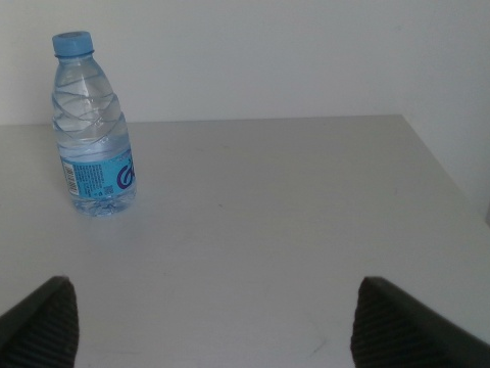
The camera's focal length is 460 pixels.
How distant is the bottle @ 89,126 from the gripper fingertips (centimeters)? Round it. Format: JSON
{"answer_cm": 29}
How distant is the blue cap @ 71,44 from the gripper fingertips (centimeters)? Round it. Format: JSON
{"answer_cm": 30}
